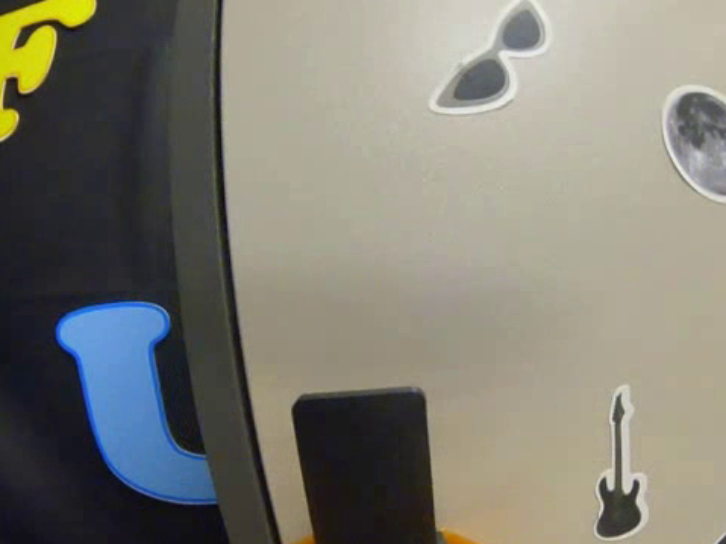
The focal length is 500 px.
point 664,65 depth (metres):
0.138
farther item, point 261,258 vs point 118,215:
point 118,215
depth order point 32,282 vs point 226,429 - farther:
point 32,282
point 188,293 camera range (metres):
0.142
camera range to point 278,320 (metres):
0.141
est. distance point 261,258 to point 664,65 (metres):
0.163
